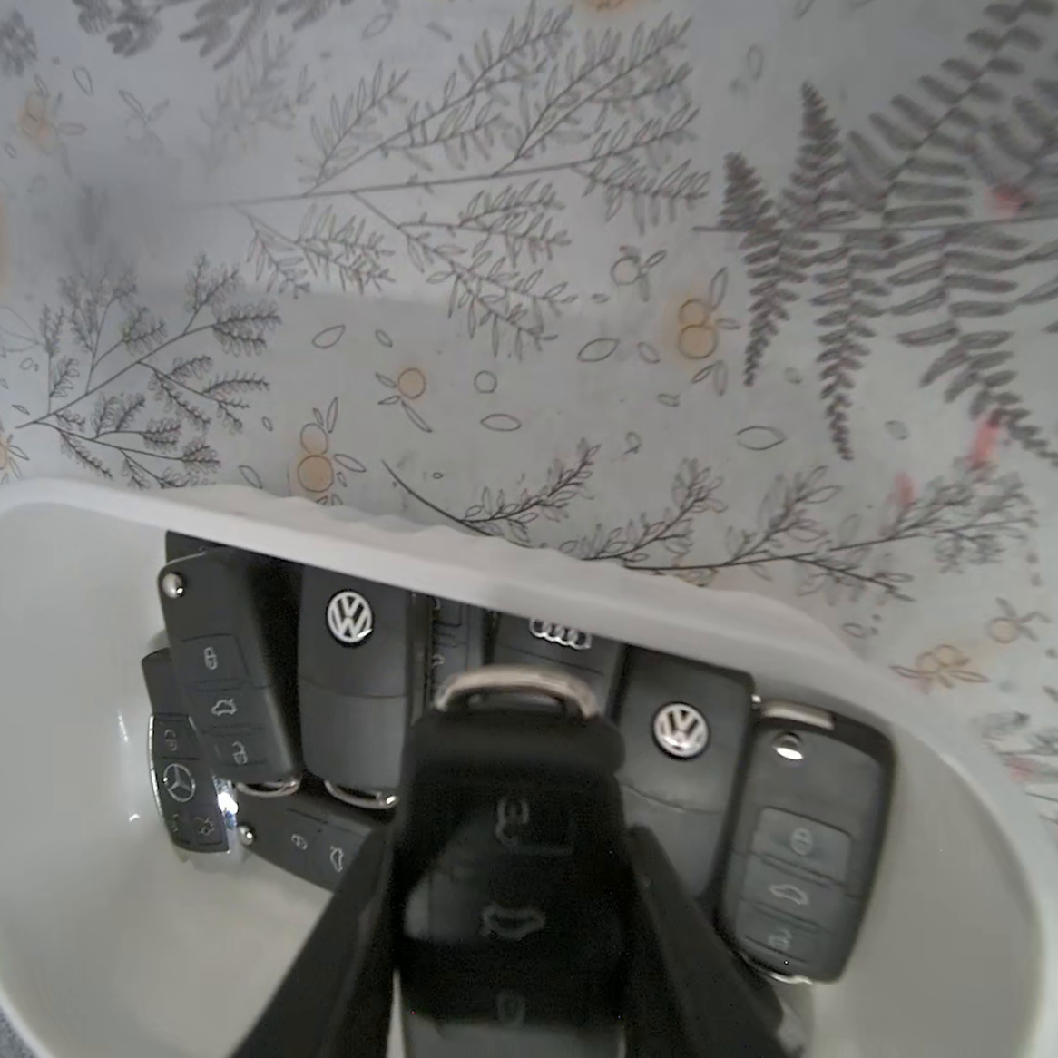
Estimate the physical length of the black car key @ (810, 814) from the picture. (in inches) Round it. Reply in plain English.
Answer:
I'd guess 3in.
